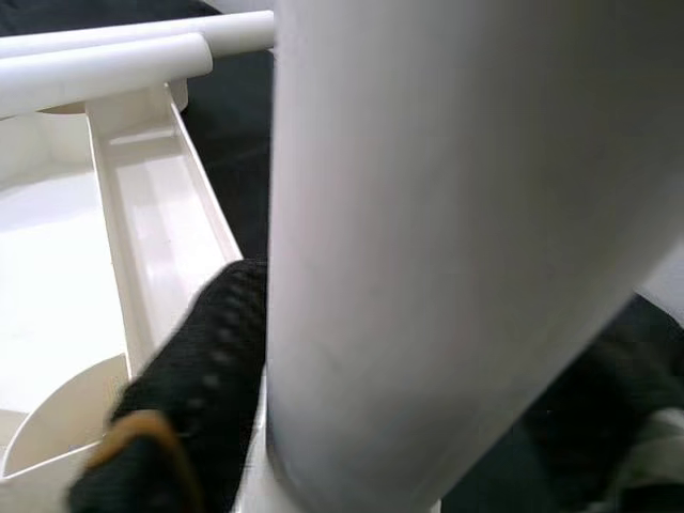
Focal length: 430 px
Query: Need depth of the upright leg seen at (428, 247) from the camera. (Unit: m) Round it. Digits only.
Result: 0.04
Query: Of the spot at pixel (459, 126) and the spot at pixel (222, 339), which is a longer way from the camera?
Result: spot at pixel (222, 339)
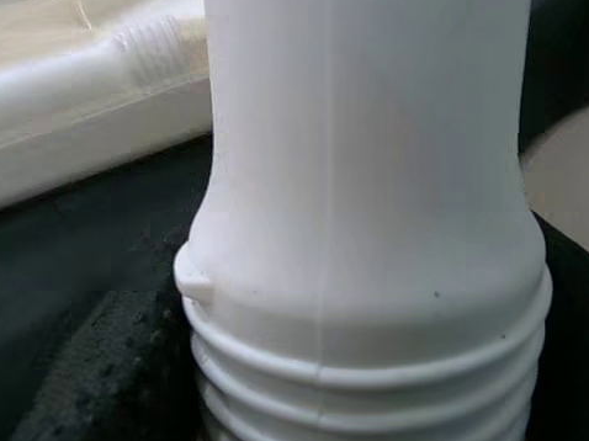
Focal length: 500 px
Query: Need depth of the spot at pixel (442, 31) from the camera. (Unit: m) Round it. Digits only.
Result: 0.06
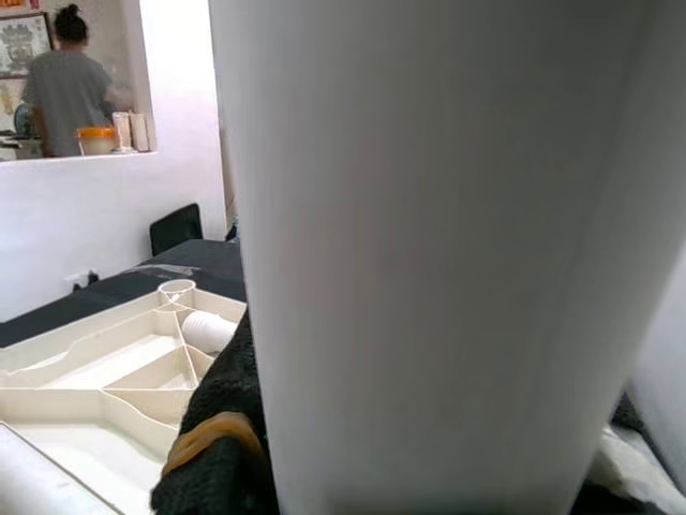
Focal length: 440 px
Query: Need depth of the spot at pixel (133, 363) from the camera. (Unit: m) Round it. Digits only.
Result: 0.44
